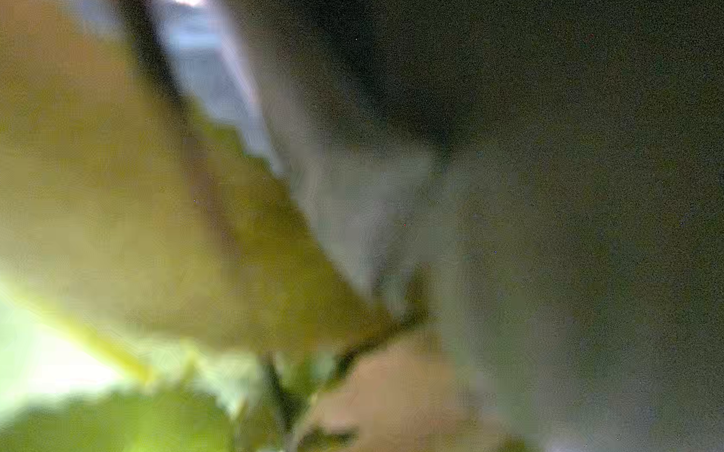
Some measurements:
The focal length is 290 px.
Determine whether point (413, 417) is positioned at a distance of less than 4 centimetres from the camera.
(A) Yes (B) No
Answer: (B) No
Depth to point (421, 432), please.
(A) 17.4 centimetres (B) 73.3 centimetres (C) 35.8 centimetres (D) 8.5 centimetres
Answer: (D) 8.5 centimetres
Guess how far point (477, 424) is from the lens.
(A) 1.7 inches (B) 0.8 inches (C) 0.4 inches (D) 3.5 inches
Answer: (D) 3.5 inches
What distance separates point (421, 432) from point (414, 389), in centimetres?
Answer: 1.0 centimetres
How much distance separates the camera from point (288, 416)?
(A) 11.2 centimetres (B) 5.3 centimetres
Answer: (A) 11.2 centimetres
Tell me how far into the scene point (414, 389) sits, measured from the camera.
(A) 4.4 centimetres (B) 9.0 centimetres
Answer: (B) 9.0 centimetres
